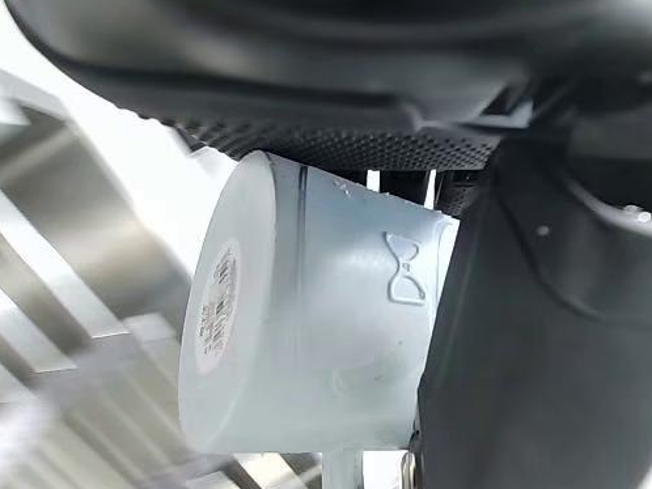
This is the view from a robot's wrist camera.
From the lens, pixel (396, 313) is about 0.072 m away.
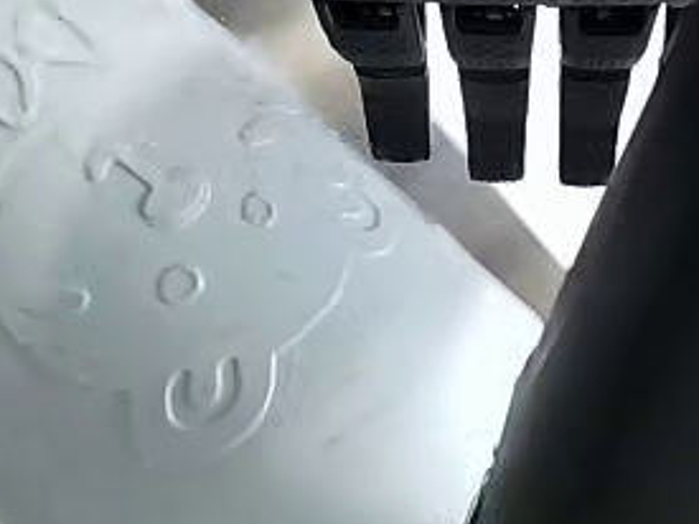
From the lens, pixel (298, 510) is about 0.120 m away.
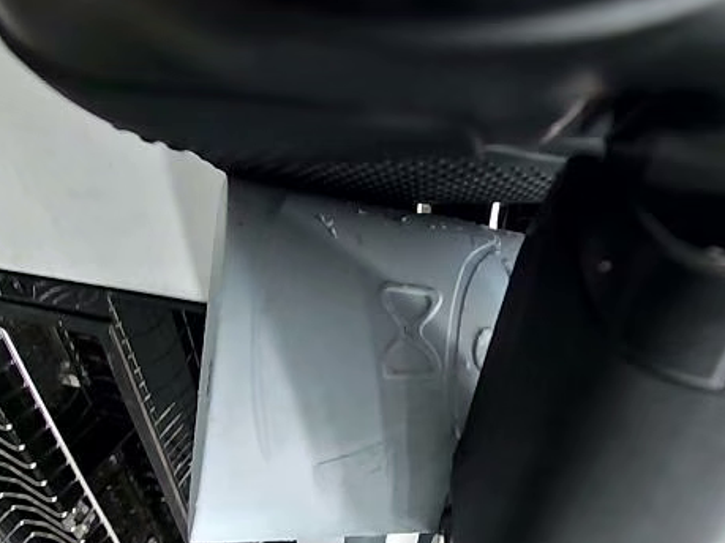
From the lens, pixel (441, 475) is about 0.076 m away.
